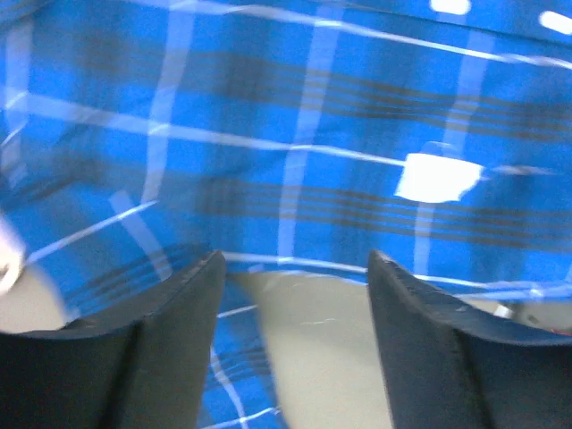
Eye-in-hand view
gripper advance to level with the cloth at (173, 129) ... 16.5 cm
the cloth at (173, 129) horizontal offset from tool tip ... left: 10.2 cm
